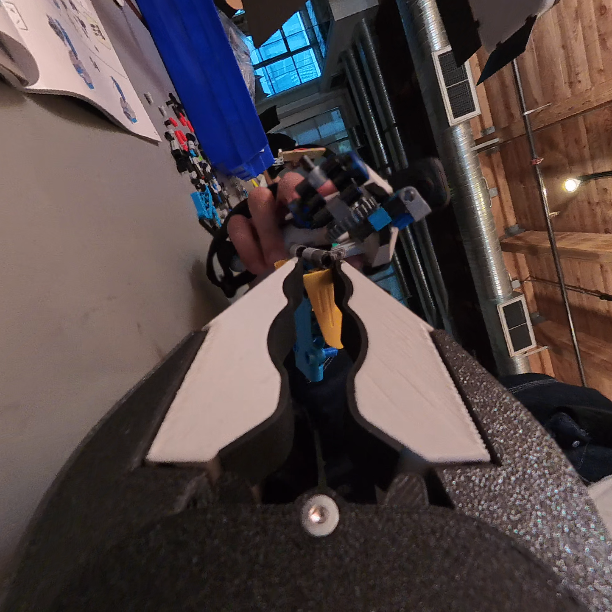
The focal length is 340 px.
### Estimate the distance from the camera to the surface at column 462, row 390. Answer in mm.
roughly 75 mm

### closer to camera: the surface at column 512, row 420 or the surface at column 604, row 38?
the surface at column 512, row 420

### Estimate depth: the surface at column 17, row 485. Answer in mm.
roughly 99 mm

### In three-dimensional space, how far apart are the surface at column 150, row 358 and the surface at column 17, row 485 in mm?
roughly 87 mm

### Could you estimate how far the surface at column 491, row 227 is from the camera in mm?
roughly 3665 mm

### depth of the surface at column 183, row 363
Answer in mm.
roughly 86 mm

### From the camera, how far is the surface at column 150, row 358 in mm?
roughly 183 mm

